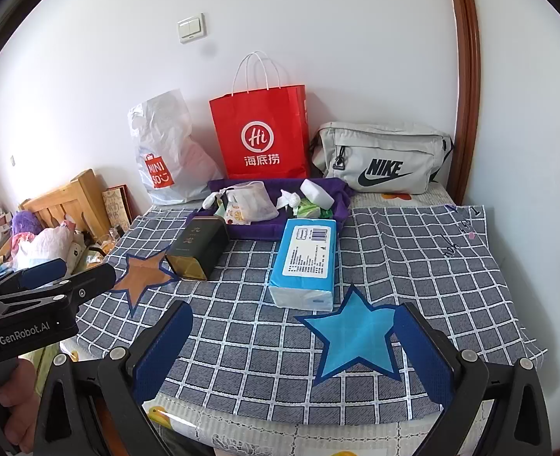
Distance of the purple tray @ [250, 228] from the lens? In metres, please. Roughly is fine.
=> I'd say 0.48 m.
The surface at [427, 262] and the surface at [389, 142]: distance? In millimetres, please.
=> About 315 mm, straight-line.
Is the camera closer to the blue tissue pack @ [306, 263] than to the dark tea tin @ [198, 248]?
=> Yes.
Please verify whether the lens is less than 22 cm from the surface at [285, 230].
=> No.
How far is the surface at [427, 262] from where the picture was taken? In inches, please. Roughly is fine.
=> Close to 15 in.
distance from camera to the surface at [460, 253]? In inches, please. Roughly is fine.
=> It's roughly 15 in from the lens.
